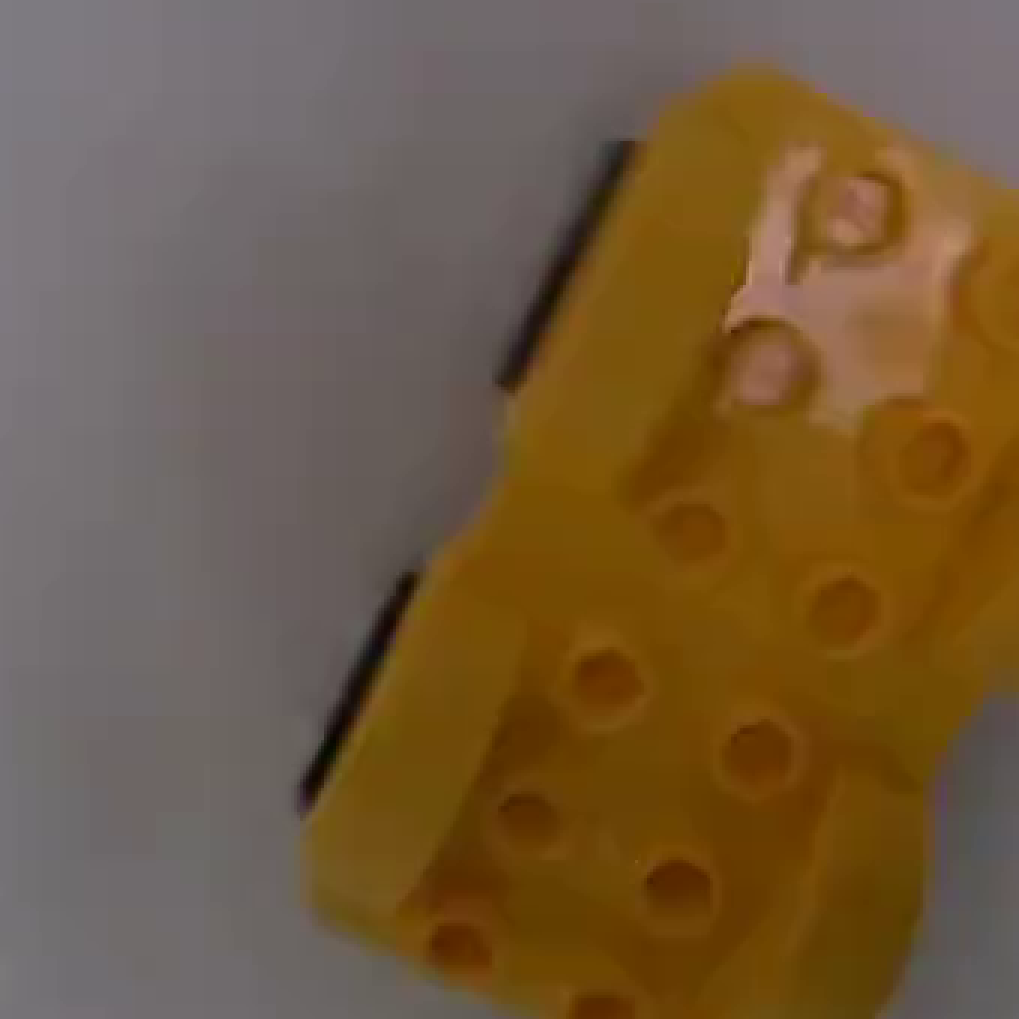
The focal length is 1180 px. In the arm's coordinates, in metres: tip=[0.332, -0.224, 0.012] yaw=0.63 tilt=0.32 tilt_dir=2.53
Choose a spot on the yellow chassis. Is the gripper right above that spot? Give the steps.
Yellow chassis: pixel (750, 582)
Going straight down, the gripper lands at: (541, 778)
Gap right in the image ~ 0.019 m
Gap up in the image ~ 0.019 m
Image right, in the arm's axes = (cos(yaw), sin(yaw)) = (cos(0.63), sin(0.63)) = (0.808, 0.589)
Image up, in the arm's axes = (-sin(yaw), cos(yaw)) = (-0.589, 0.808)
Move = gap right * image right + gap up * image up = 0.019 * (0.808, 0.589) + 0.019 * (-0.589, 0.808) = (0.004, 0.027) m
New position = tip + move = (0.332, -0.224) + (0.004, 0.027) = (0.336, -0.197) m
Distance to move = sqrt(0.004**2 + 0.027**2) = 0.027 m
Lined up (within 0.02 m)? 0.027 >= 0.02, so no
